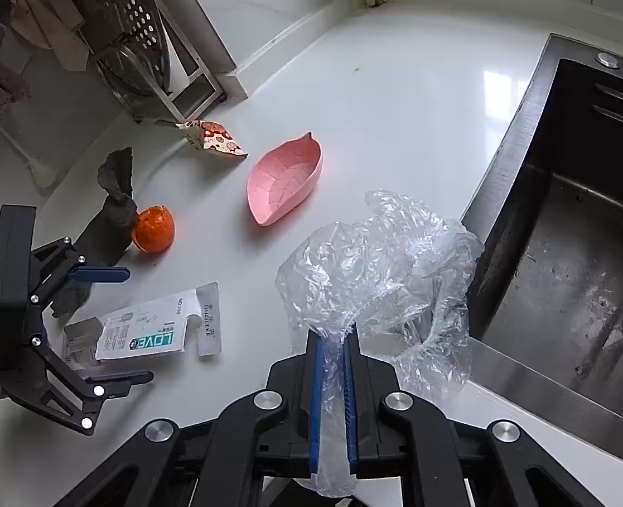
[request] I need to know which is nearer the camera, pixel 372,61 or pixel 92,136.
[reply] Pixel 372,61.
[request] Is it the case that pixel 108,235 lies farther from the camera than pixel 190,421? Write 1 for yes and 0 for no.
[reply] 1
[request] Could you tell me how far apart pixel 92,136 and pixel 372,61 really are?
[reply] 48.8 centimetres.
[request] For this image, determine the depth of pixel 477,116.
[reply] 26.4 centimetres.
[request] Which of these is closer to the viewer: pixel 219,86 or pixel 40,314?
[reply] Pixel 40,314.
